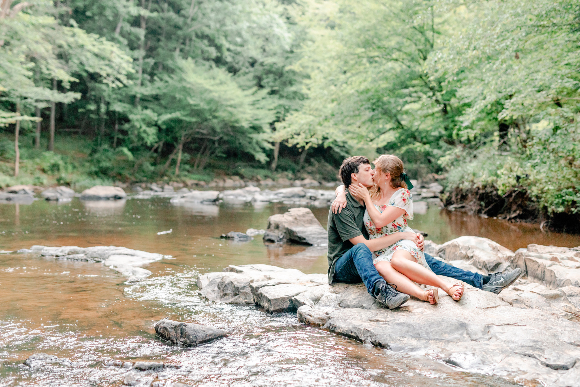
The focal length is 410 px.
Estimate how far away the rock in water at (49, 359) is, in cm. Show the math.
Edge pixels: (24, 363), (71, 361)
Physical span ≈ 31.4 cm
Span in the image = sqrt((71 - 24)^2 + (363 - 361)^2) = 47 px
Distance from the camera = focal length * physical span / span in the image = 410 * 31.4 / 47 = 273.9 cm
